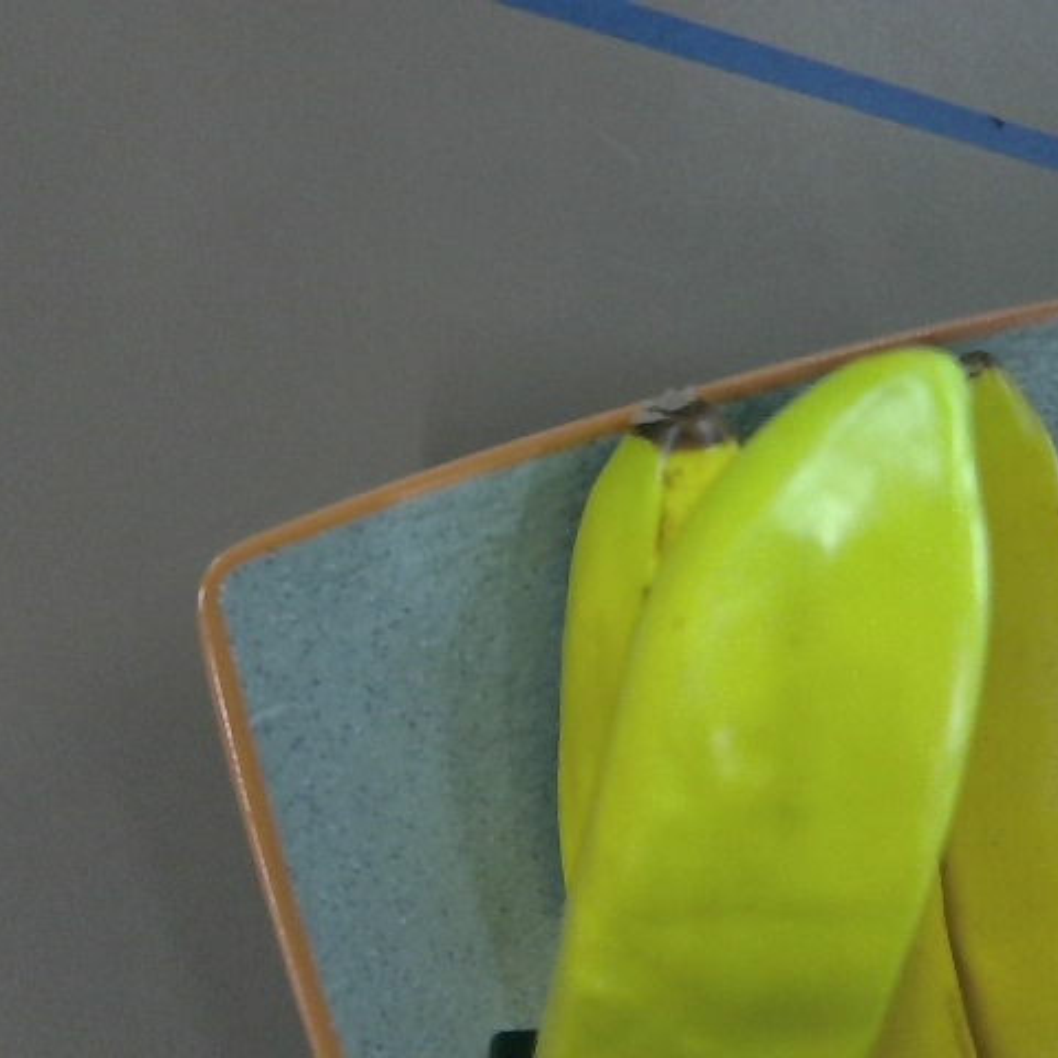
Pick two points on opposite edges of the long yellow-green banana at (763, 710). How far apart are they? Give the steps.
Physical size: about 4.4 cm
Edges: (625, 674), (962, 762)
Size in the image = sqrt((962 - 625)^2 + (762 - 674)^2) = 348 px
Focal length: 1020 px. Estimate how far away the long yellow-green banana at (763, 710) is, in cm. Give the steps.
Depth = focal length * physical size / size in the image = 1020 * 4.4 / 348 = 12.9 cm
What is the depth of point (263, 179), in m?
0.231
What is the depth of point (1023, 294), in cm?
29.9
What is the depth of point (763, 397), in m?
0.204
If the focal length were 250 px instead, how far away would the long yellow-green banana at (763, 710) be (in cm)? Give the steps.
Depth = focal length * physical size / size in the image = 250 * 4.4 / 348 = 3.2 cm
